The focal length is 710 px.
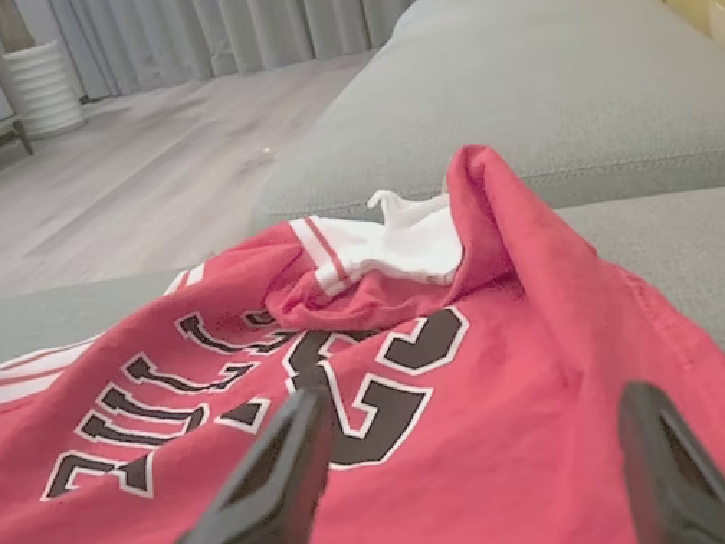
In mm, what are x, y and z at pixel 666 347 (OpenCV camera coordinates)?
(111, 27, 247)

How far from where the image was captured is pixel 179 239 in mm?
1770

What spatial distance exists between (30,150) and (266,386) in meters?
3.247

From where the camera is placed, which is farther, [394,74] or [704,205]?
[394,74]

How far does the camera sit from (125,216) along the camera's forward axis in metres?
2.056

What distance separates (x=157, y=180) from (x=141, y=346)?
2092 mm

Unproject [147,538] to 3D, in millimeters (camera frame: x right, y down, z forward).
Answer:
(-73, 92, 246)

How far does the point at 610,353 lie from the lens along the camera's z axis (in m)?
0.230

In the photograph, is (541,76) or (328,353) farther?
(541,76)

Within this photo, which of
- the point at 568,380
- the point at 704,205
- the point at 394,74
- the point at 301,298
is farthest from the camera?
the point at 394,74

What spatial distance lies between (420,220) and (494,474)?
0.554 feet

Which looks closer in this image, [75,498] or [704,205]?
[75,498]

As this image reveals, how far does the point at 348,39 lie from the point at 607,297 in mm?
3807

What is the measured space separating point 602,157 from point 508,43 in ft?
1.454

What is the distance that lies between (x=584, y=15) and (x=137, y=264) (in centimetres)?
109.3

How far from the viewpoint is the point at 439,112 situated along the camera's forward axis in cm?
76.5

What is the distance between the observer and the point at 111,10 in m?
4.045

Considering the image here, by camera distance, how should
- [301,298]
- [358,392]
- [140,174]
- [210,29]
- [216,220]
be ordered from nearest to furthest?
[358,392]
[301,298]
[216,220]
[140,174]
[210,29]

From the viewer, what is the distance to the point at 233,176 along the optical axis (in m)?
2.175

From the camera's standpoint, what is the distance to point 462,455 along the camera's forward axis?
227 millimetres

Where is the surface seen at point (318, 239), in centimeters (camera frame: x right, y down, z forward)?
(-2.2, -1.7, 39.2)

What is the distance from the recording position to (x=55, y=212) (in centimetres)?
228.0

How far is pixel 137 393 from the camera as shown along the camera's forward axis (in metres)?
0.326
